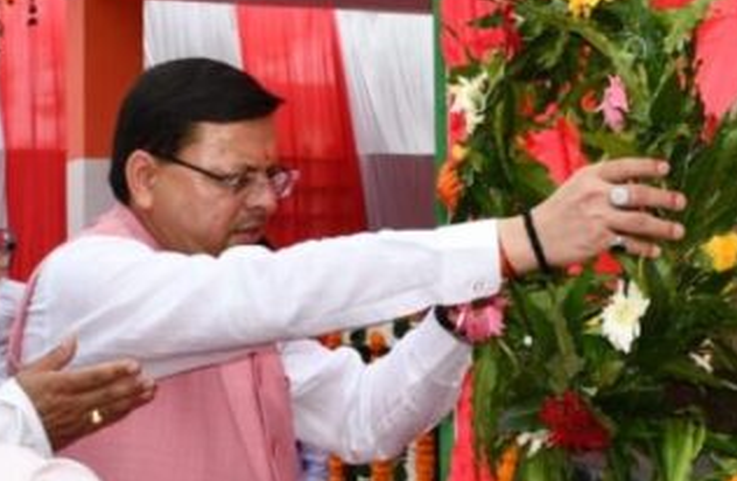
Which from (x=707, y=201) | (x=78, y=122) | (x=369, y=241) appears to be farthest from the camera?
(x=78, y=122)

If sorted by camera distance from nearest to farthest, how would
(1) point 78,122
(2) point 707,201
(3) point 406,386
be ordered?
(2) point 707,201, (3) point 406,386, (1) point 78,122

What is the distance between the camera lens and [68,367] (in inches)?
92.3

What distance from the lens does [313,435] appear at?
2779 mm

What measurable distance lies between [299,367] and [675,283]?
112 cm

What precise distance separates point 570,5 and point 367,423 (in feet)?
3.19

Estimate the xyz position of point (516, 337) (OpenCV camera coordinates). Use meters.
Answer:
(0.18, 0.11, 1.96)

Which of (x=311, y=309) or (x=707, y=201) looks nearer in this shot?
(x=707, y=201)

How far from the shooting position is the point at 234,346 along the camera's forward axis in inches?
89.4

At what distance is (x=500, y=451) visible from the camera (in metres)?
2.04

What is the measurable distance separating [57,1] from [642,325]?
33.2 ft

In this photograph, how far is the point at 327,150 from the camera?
38.7 feet

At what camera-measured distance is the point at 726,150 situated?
5.80 ft

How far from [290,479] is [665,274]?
0.97 m

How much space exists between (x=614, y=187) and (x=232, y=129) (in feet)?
2.93

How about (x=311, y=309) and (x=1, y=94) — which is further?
(x=1, y=94)

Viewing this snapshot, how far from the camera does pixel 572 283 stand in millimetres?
1872

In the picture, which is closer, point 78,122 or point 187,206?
point 187,206

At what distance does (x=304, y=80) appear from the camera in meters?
11.7

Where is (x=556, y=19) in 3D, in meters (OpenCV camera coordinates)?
(0.21, -0.25, 1.88)

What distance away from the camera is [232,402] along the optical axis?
2495 mm

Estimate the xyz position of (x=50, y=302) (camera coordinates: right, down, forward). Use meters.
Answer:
(-0.48, 0.09, 2.49)

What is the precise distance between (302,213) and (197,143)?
9.14m
